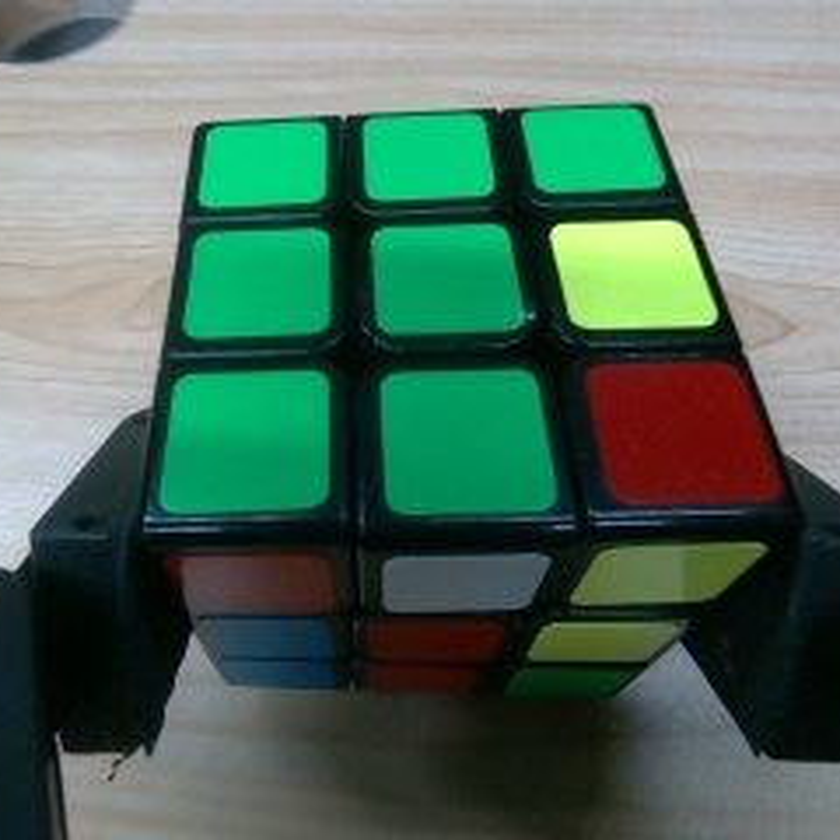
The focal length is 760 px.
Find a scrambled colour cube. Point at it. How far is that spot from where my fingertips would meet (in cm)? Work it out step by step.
Where the fingertips would meet: pixel (408, 463), depth ≈ 11.2 cm
Scrambled colour cube: pixel (449, 295), depth ≈ 7.1 cm
Forward = object depth - fingertip depth = 7.1 - 11.2 = -4.1 cm
Right of the fingertips ≈ 0.1 cm
Down from the fingertips ≈ -1.8 cm
Distance = sqrt(forward^2 + right^2 + down^2) = sqrt((-4.1)^2 + 0.1^2 + (-1.8)^2) = 4.5 cm
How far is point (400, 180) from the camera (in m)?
0.08
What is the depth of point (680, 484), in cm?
6.1
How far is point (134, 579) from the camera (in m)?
0.07
